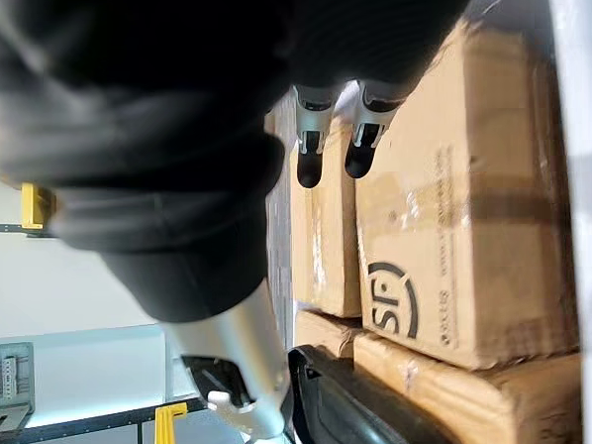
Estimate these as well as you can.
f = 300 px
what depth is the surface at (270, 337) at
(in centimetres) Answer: About 9.1 centimetres from the camera.
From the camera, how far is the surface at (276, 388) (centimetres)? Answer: 9.5 centimetres or so.
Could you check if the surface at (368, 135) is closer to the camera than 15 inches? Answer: yes
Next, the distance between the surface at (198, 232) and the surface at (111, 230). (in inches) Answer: approx 0.7 inches
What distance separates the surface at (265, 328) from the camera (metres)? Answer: Roughly 0.088 metres.
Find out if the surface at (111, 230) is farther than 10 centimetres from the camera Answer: no
